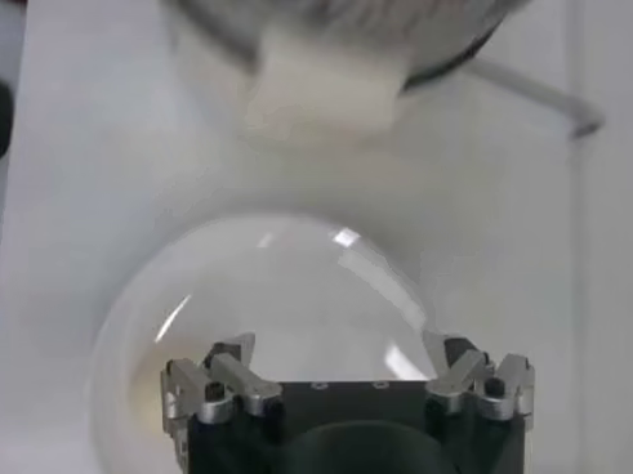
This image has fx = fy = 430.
- Hey, which is nearer the camera, pixel (355, 71) or pixel (228, 287)?
- pixel (355, 71)
- camera to pixel (306, 253) distance pls
- 409 millimeters
- Estimate the distance between the camera and pixel (580, 84).
- 506 millimeters
- Where along the depth axis is pixel (27, 406), counting from the camera?
- 360 millimeters
- In the actual world, pixel (306, 253) is how far from pixel (27, 406)?
- 275 millimeters
- how far is pixel (228, 287) from pixel (106, 246) in real life
- 117 millimeters
